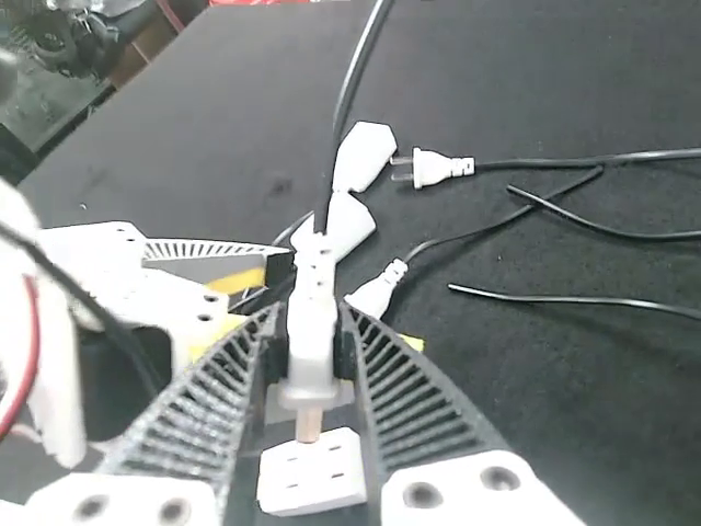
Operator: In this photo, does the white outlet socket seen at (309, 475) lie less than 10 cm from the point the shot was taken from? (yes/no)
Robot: No
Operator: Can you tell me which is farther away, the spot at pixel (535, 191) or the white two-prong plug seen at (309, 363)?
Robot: The spot at pixel (535, 191)
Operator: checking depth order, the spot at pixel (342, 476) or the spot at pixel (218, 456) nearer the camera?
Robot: The spot at pixel (218, 456)
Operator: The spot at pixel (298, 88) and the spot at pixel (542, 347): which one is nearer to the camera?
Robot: The spot at pixel (542, 347)
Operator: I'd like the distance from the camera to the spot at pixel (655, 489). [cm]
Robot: 18.7 cm
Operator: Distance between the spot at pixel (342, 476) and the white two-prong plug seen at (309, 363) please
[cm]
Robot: 11.5 cm
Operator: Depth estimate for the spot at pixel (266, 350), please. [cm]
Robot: 11.5 cm
